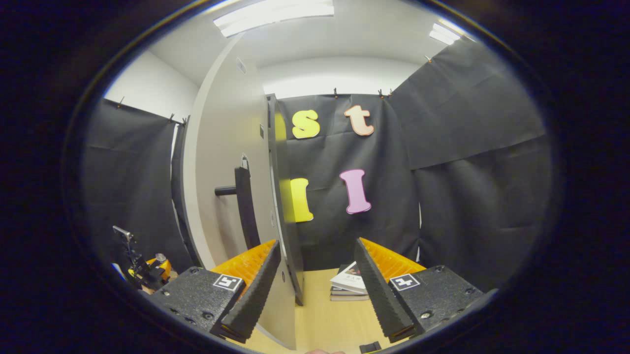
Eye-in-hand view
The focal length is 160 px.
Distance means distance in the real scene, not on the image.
* **the spot at pixel [264, 143] to the spot at pixel [267, 174] straight line:** 3.8 in
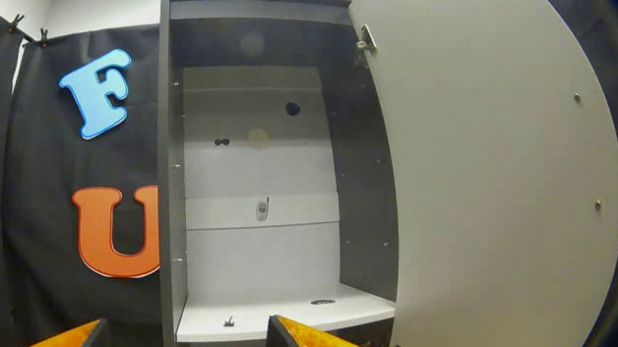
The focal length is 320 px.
* **the dark cabinet located at [170, 220] to the spot at pixel [448, 59] straight line:** 16.8 in
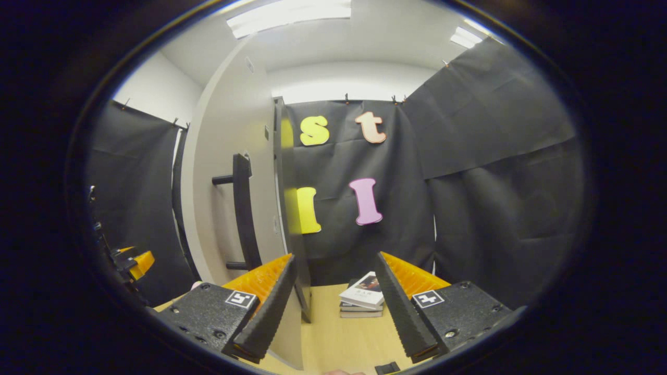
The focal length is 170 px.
* **the cabinet door located at [224, 156] to the spot at pixel [419, 221] straight line:** 37.4 in
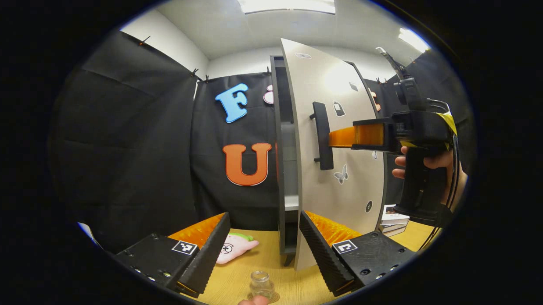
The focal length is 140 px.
* **the spot at pixel [228, 203] to the pink plush toy located at [235, 246] straight line:** 15.6 in
